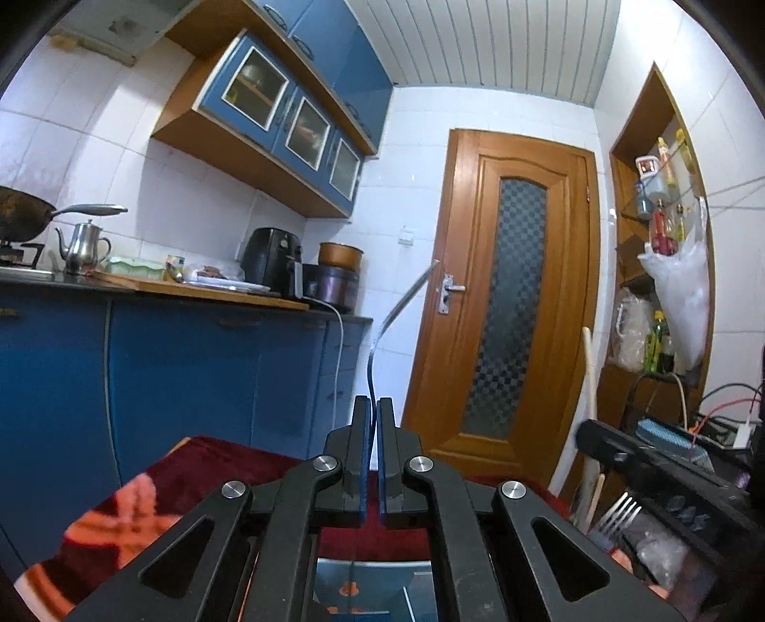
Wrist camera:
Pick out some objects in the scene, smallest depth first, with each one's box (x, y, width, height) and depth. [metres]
1. wooden cutting board: [88, 271, 221, 39], 0.431 m
2. black air fryer: [241, 228, 61, 70], 1.049 m
3. wooden door: [403, 130, 196, 355], 1.280 m
4. brown pot: [318, 243, 45, 30], 1.365 m

